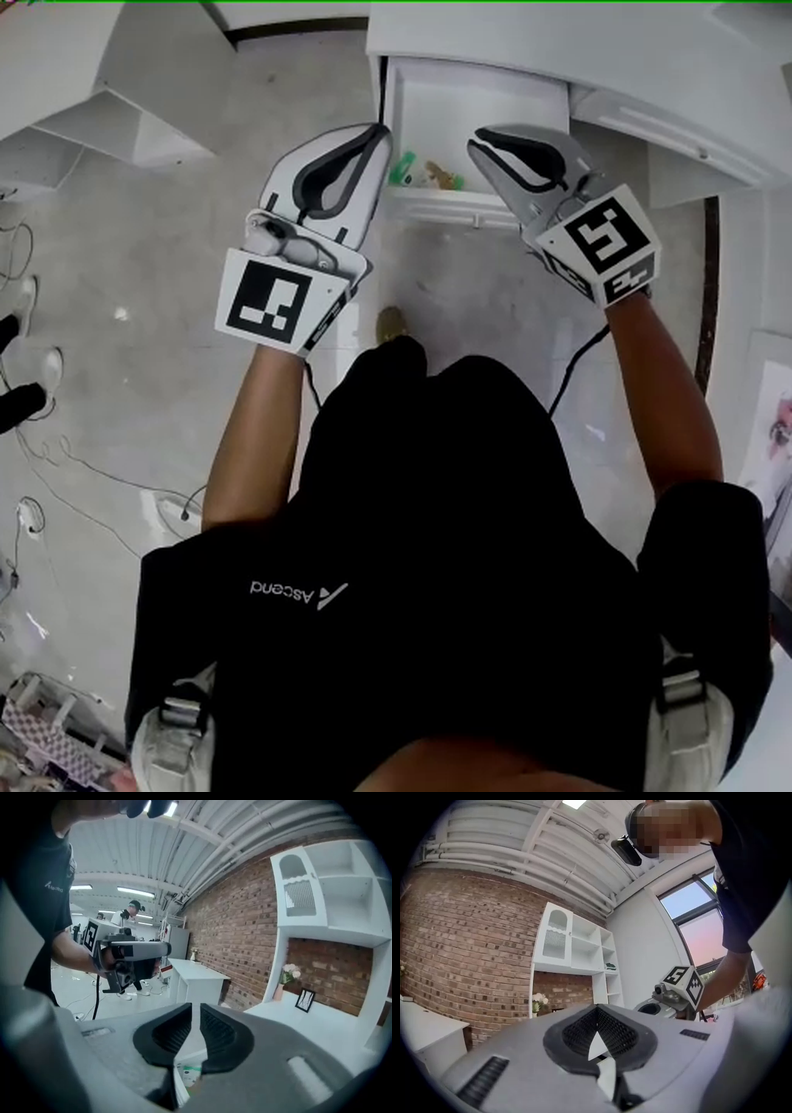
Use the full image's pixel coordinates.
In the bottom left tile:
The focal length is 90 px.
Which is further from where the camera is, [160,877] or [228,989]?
[160,877]

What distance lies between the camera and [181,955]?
2.530 meters

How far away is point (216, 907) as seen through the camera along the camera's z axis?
5.446 ft

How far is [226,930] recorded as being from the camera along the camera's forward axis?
1.369 m

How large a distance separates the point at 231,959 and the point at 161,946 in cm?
121.7

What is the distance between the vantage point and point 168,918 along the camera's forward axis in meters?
2.946

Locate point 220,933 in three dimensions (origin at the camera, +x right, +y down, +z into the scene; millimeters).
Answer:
(424, -396, 1508)

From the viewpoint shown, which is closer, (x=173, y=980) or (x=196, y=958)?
(x=173, y=980)

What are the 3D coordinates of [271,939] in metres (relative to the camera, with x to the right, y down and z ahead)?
(0.763, -0.169, 0.773)

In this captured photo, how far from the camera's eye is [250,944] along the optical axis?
38.89 inches

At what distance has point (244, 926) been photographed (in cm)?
108.7

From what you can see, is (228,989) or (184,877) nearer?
(228,989)

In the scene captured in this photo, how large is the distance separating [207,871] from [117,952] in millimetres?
2203

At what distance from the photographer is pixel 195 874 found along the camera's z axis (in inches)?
62.11

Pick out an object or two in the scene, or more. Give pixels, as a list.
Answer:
- flower vase [285,981]

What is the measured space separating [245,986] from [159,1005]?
4.648 ft

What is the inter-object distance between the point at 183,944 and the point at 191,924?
0.690 metres

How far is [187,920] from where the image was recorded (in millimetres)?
3091
